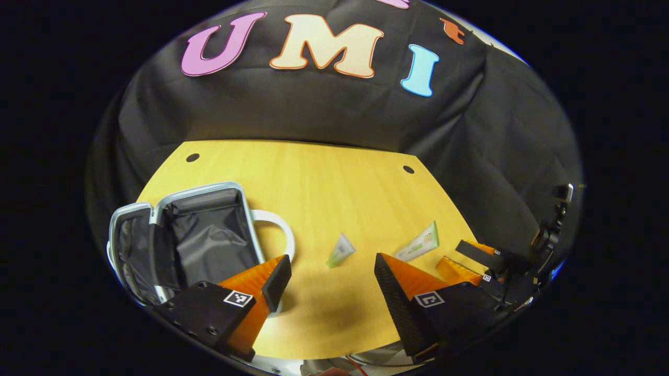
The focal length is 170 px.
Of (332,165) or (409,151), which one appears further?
(409,151)

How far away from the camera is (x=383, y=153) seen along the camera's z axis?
73.4 centimetres

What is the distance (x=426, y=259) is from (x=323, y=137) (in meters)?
0.59

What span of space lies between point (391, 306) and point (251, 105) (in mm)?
647

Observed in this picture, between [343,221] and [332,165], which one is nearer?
[343,221]

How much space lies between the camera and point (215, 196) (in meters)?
0.31

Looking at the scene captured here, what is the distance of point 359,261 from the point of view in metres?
0.34

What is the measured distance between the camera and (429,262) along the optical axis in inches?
14.32

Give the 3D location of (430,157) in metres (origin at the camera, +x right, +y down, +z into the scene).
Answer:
(0.516, -0.200, 0.773)

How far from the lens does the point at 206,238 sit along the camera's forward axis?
10.44 inches

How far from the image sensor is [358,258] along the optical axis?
34.5 cm

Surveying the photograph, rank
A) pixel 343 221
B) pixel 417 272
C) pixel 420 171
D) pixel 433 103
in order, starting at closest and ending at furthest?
1. pixel 417 272
2. pixel 343 221
3. pixel 433 103
4. pixel 420 171

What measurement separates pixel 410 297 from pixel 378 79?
25.17 inches

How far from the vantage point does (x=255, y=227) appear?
336mm

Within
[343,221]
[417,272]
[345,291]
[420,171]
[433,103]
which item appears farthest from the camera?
[420,171]

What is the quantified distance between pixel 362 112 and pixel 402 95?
0.18m

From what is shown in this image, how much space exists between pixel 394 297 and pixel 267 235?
0.31 metres

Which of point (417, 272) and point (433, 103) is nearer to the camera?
point (417, 272)

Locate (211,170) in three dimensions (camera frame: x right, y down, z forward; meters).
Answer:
(-0.395, -0.074, 0.430)

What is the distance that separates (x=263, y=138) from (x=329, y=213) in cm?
43.8

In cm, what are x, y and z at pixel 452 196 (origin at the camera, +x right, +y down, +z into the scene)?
(63.6, 3.5, 74.0)

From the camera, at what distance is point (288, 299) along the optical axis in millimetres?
245

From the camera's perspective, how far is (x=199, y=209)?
296 millimetres
